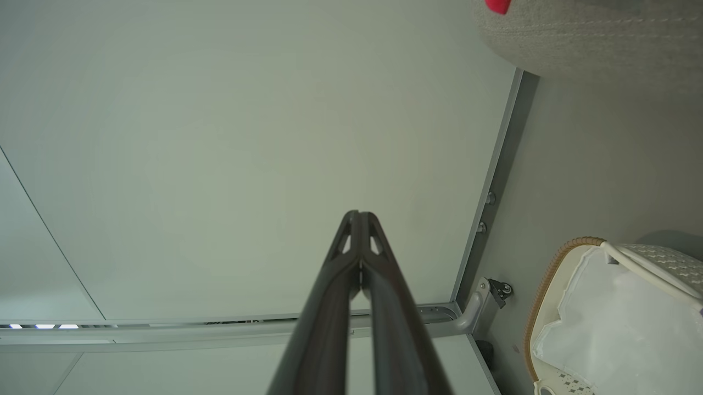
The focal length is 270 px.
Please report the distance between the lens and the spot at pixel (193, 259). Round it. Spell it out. seventy-five centimetres
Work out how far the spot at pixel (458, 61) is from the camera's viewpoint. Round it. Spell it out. fifty-six centimetres
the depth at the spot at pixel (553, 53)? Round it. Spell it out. twenty-one centimetres
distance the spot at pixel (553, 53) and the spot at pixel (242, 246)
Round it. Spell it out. seventy-five centimetres
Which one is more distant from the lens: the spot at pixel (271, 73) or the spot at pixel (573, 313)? the spot at pixel (271, 73)
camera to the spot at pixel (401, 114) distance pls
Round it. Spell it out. sixty-one centimetres
